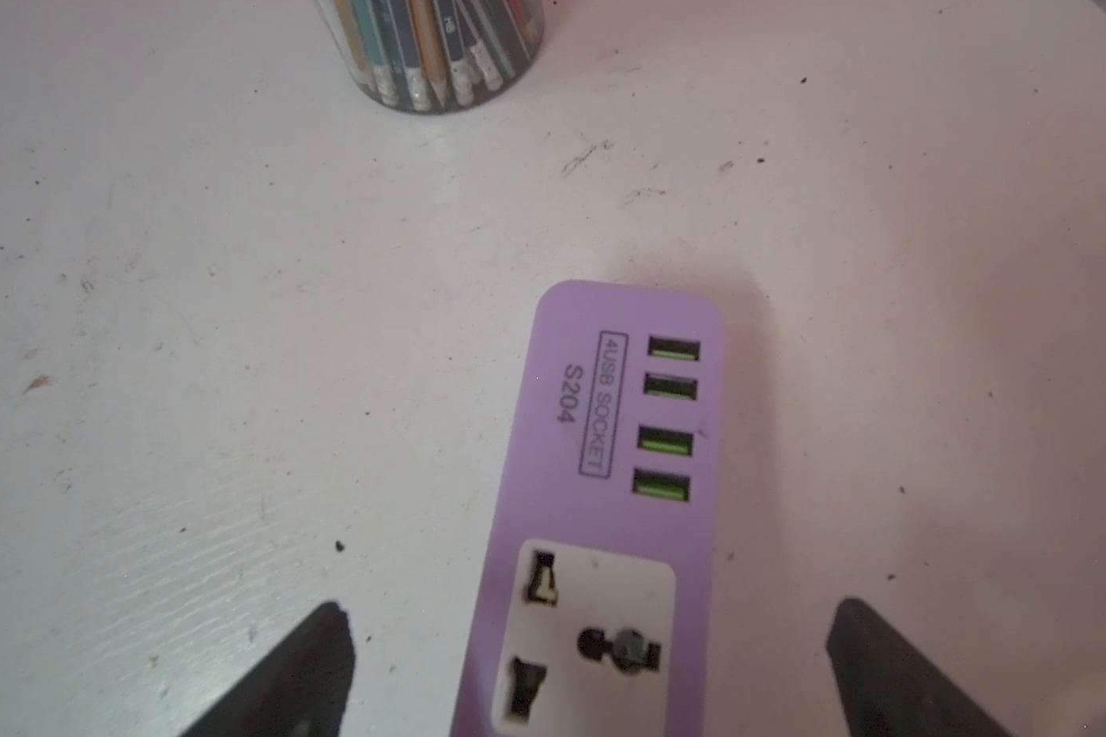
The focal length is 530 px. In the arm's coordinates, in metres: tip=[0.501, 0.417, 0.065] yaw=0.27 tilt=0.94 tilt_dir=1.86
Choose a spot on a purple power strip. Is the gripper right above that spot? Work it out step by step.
Purple power strip: at (608, 513)
Spot straight below the gripper: (590, 631)
Gap right in the picture ≈ 0.004 m
Gap up in the picture ≈ 0.022 m
Picture right, in the arm's axes = (cos(yaw), sin(yaw)) = (cos(0.27), sin(0.27)) = (0.964, 0.267)
Picture up, in the arm's axes = (-sin(yaw), cos(yaw)) = (-0.267, 0.964)
Move = gap right · picture right + gap up · picture up = 0.004 · (0.964, 0.267) + 0.022 · (-0.267, 0.964) = (-0.002, 0.022) m
Goal = tip + move = (0.501, 0.417) + (-0.002, 0.022) = (0.499, 0.439) m
Length of the move = √((-0.002)² + 0.022²) = 0.022 m
Lined up (within 0.02 m)? 0.022 ≥ 0.02, so no
